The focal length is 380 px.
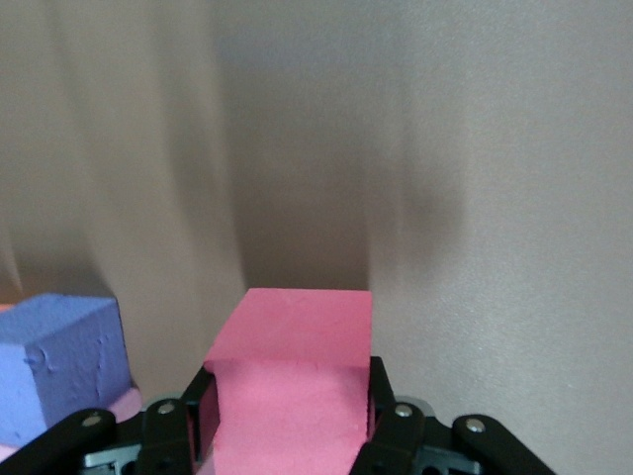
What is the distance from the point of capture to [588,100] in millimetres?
157

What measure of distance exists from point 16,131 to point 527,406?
12.78 inches

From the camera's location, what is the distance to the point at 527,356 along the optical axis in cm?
18.5

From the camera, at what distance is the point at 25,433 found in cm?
19.7

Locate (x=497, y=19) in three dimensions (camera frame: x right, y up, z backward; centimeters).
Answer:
(7.4, 9.3, -15.8)

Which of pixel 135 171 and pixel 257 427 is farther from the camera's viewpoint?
pixel 135 171

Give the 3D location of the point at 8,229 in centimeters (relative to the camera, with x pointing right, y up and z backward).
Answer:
(-20.2, 0.8, -24.6)

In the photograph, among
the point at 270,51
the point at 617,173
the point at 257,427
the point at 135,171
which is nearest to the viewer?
the point at 257,427

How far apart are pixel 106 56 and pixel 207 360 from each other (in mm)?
174

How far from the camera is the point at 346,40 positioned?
0.17 meters

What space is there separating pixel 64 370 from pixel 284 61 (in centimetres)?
19.7

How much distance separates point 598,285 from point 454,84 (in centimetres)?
11.1

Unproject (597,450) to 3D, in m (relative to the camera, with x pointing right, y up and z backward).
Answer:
(0.136, -0.102, -0.187)

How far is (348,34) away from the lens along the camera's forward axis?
0.17m

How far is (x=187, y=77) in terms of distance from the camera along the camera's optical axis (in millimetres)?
195

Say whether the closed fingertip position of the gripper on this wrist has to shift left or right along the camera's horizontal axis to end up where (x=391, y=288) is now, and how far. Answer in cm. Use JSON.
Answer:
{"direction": "right", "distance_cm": 4.6}

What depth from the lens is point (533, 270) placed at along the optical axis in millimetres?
176

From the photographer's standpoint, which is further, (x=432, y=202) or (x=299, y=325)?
(x=432, y=202)

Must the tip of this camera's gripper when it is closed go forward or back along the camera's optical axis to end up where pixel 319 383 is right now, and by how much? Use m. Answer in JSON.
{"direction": "back", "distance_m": 0.032}

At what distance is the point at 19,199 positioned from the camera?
23.9 centimetres

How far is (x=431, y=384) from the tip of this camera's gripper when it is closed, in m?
0.08

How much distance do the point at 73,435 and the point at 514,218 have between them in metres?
0.18

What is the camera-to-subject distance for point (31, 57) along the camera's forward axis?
0.21 metres

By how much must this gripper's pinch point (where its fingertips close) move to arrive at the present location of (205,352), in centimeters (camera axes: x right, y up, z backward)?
(-5.8, -0.4, -6.5)

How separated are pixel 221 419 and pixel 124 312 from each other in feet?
0.44

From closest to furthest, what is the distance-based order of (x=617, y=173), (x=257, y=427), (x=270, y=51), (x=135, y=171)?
(x=257, y=427), (x=617, y=173), (x=270, y=51), (x=135, y=171)

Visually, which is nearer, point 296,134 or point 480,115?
point 480,115
